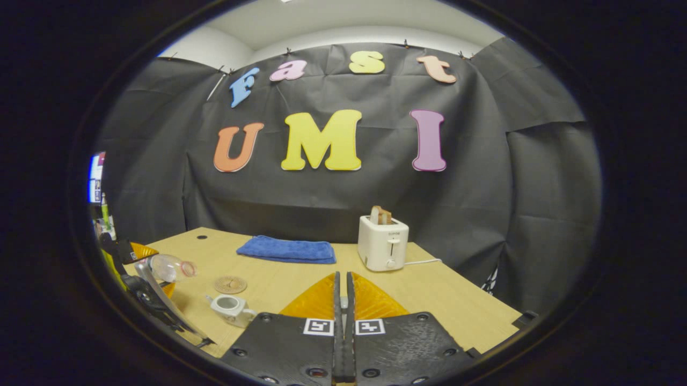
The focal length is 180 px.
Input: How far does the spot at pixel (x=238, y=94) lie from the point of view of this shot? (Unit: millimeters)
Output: Around 764 mm.
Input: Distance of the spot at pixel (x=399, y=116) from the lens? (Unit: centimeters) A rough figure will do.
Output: Close to 62 cm.
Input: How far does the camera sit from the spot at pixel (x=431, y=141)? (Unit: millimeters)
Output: Around 596 mm.
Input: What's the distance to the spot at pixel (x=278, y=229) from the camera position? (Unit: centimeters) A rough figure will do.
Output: Around 83 cm.
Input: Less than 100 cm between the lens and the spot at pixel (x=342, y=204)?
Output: Yes.
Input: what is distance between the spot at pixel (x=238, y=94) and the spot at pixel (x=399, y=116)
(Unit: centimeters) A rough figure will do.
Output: Somewhere around 99 cm.
